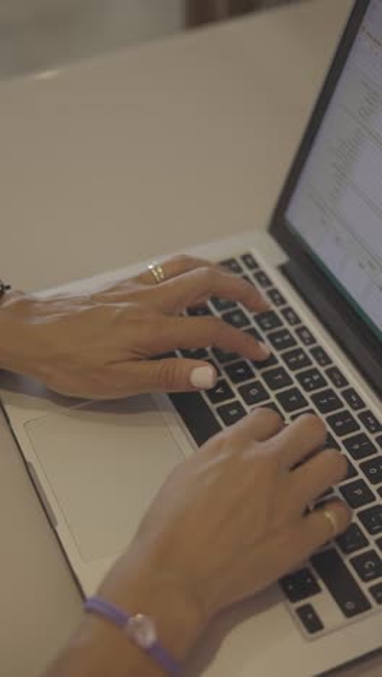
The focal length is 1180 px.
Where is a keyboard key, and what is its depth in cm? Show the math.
Position in the image: (340, 583)
Edge pixels: (320, 553), (361, 612)
Apparent span = √((361 − 320)² + (612 − 553)²) = 72 px
True span ≈ 3.9 cm
Distance from the camera = focal length × true span / apparent span = 1180 × 3.9 / 72 = 63.9 cm
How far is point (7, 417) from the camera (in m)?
0.725
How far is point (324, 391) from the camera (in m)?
0.731
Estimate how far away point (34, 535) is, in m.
0.680
